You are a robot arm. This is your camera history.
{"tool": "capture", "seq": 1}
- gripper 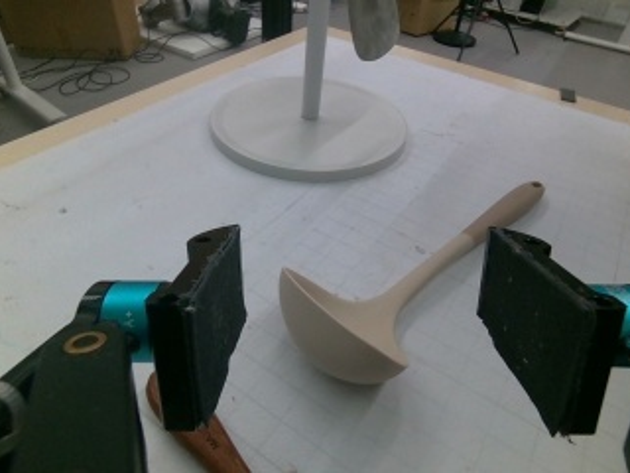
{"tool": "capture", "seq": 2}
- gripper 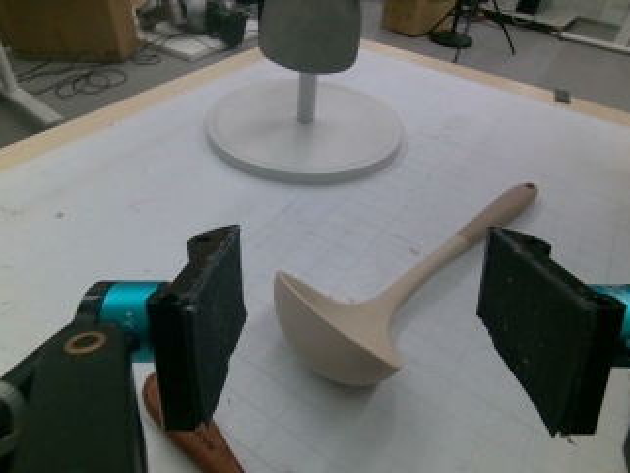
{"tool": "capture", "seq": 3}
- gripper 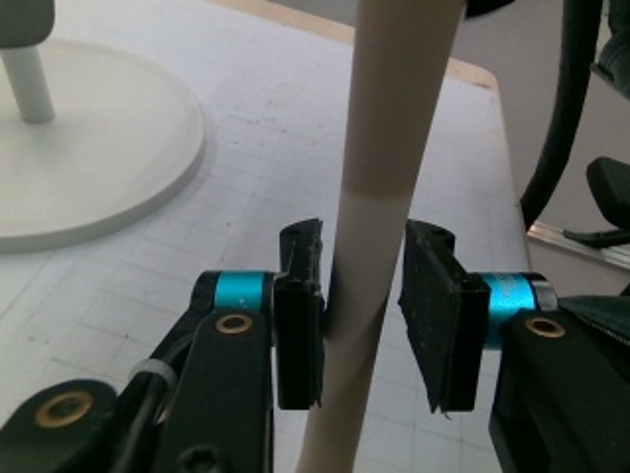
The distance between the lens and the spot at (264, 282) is 0.083m.
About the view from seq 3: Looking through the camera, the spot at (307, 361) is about 0.079m away.
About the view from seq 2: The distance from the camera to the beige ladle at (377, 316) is 0.278m.
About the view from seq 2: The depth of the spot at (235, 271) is 0.095m.
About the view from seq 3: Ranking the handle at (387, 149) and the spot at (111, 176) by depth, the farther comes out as the spot at (111, 176).
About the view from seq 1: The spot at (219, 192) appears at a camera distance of 0.369m.
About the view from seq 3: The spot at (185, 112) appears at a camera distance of 0.307m.
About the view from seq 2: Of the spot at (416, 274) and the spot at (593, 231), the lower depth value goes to the spot at (416, 274).
